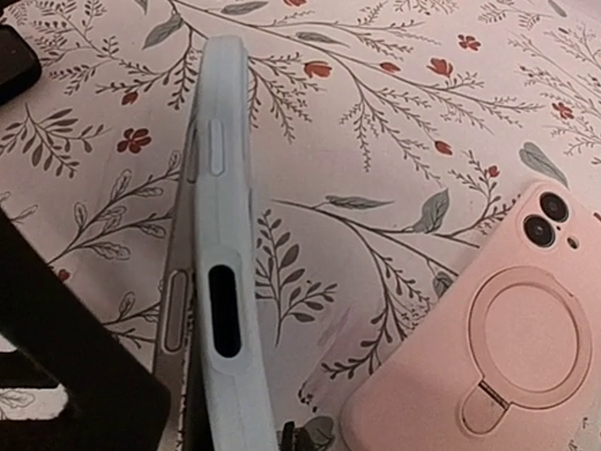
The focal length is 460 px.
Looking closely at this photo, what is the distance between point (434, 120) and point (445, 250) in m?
0.075

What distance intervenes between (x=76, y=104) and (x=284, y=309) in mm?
156

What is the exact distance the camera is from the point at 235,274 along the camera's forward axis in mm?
91

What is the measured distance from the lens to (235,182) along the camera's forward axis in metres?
0.103

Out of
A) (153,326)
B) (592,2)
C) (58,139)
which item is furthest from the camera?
(592,2)

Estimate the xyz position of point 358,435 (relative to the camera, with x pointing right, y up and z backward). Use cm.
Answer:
(2.0, -6.8, -13.9)

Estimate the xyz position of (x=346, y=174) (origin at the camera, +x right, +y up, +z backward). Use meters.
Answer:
(0.021, 0.023, -0.205)

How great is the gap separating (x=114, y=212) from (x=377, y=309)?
0.381ft

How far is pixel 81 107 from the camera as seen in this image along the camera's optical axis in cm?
21.8

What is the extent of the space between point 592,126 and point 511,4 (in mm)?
127

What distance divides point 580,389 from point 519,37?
23.7 centimetres

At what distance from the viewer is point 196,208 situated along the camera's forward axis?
0.325 ft

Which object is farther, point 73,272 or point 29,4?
point 29,4

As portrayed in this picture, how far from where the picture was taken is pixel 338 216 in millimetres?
193

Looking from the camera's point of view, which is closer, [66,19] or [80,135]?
[80,135]

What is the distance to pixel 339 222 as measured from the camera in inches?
7.54

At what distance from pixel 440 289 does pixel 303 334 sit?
0.192ft

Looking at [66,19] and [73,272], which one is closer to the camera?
[73,272]

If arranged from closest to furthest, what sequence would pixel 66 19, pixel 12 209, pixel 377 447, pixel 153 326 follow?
pixel 377 447 < pixel 153 326 < pixel 12 209 < pixel 66 19

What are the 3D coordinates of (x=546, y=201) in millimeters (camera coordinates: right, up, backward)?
(112, 10, -190)

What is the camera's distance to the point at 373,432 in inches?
5.46

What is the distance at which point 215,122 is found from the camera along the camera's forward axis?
11.3 centimetres

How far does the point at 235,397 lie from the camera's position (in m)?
0.077
